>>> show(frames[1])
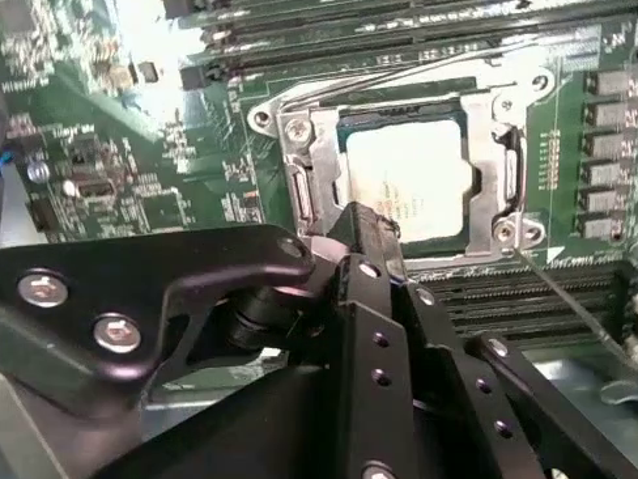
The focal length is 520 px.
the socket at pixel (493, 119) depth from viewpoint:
174 mm
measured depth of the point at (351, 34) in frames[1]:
168 mm
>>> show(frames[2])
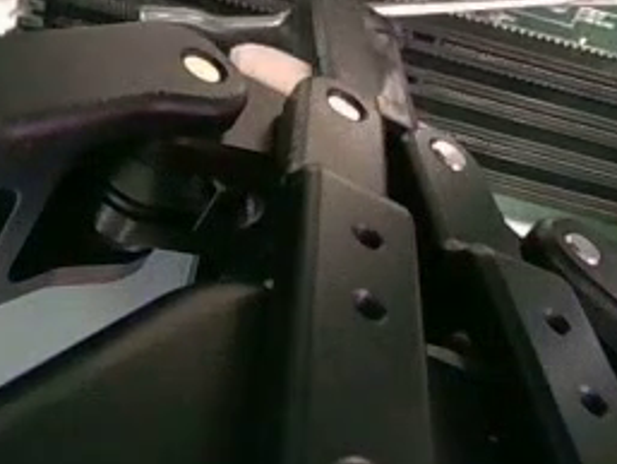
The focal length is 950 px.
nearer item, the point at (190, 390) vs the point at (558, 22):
the point at (190, 390)
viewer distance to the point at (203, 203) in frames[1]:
199 mm
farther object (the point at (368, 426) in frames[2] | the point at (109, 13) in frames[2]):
the point at (109, 13) in frames[2]
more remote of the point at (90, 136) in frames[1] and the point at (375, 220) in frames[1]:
the point at (90, 136) in frames[1]
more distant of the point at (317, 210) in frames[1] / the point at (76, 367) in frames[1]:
the point at (317, 210) in frames[1]
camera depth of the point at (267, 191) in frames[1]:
196 mm
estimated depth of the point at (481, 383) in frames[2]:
95 mm
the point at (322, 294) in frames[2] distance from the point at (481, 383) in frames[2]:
22 mm
